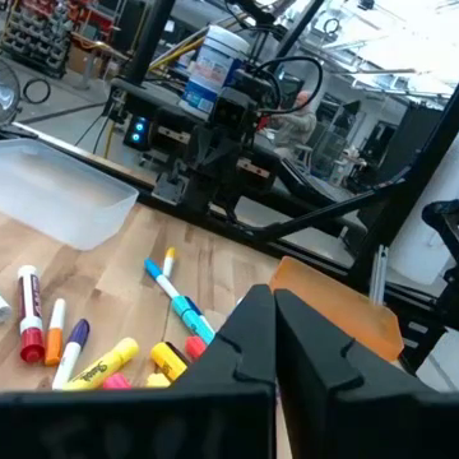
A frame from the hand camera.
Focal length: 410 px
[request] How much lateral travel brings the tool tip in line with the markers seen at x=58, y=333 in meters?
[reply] 0.173 m left
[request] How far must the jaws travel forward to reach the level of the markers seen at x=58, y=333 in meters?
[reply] about 0.218 m
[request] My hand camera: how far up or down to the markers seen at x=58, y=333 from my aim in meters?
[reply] 0.154 m down
